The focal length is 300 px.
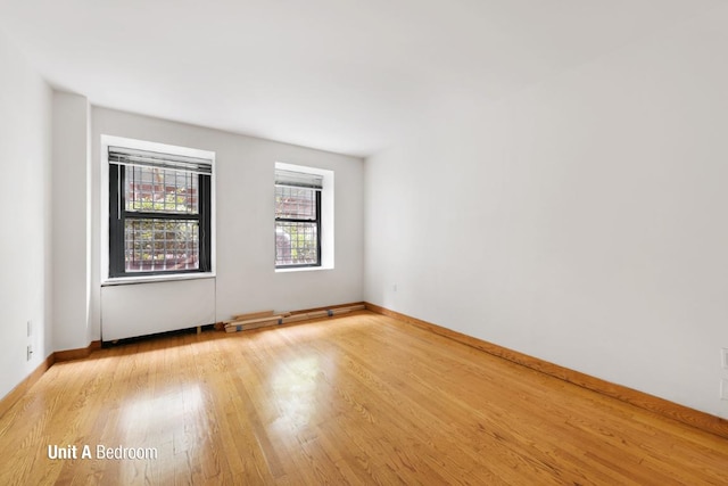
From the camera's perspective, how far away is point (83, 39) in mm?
2023

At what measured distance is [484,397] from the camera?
7.10 ft

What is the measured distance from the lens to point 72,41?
6.72 feet

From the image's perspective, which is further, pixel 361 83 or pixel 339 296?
pixel 339 296

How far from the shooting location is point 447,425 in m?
1.83

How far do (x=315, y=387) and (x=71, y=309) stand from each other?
240 cm

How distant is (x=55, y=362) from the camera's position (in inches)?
106

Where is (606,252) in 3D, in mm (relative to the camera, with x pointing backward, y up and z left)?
(-2240, -67, -1789)

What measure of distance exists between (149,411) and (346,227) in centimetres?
327

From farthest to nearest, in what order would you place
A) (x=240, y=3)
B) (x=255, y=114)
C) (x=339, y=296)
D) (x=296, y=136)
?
(x=339, y=296), (x=296, y=136), (x=255, y=114), (x=240, y=3)

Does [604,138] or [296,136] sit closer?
[604,138]

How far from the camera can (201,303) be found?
3.59 metres

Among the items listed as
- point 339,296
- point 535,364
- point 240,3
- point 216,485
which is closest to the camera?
point 216,485

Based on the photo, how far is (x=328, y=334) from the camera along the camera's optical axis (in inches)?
140

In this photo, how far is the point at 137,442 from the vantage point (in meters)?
1.65

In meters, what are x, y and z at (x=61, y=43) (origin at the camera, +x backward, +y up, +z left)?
(-2.07, 1.36, 2.06)

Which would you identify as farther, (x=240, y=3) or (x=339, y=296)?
(x=339, y=296)

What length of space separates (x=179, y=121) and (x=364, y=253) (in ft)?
9.77

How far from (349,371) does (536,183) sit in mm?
2291

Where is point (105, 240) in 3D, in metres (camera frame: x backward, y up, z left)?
(-3.21, 0.02, 2.73)

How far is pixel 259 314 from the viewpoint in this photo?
3928 mm

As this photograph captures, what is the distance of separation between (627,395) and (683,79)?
2.11 m

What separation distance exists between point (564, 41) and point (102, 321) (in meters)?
4.66
